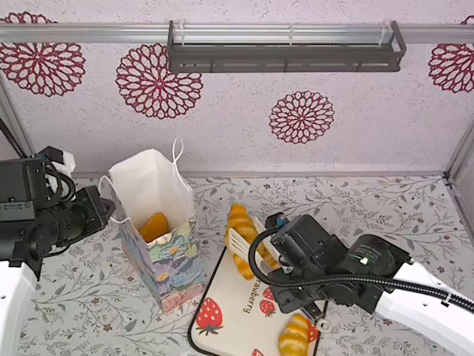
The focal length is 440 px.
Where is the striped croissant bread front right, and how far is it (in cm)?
(293, 339), 89.0 cm
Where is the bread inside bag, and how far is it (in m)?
(156, 224), 1.042 m
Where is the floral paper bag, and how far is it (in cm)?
(151, 197), 102.1 cm
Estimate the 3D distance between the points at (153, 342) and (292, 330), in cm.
29.3
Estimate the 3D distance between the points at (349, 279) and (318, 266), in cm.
5.0
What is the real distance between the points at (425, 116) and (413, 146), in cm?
10.4
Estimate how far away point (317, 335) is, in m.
0.93
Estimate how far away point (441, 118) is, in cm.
115.1
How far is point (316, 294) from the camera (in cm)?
59.5
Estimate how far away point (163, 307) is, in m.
0.95
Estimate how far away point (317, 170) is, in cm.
128.0
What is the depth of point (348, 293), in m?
0.51
